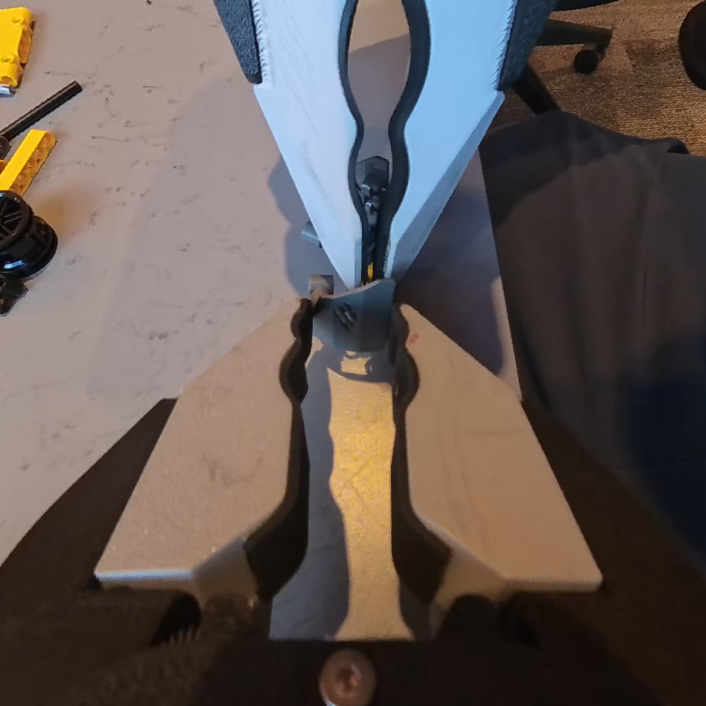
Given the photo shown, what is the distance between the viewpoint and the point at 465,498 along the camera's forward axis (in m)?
0.075

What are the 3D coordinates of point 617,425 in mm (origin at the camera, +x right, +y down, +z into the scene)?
(140, 38, 250)

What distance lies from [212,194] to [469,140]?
0.132 meters

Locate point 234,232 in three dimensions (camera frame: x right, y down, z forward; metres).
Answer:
(-0.051, -0.052, 0.204)

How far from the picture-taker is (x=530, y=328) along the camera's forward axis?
11.17 inches

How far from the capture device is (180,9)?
0.268 meters

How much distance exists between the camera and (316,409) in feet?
0.560

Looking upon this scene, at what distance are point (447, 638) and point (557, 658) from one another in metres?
0.013

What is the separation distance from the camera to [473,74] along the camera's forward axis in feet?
0.371

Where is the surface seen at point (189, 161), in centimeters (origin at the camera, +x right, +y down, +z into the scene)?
(-7.6, -9.0, 22.2)

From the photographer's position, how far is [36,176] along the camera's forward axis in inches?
8.78

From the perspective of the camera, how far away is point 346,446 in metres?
0.165

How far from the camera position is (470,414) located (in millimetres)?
90

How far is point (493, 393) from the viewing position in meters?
0.096
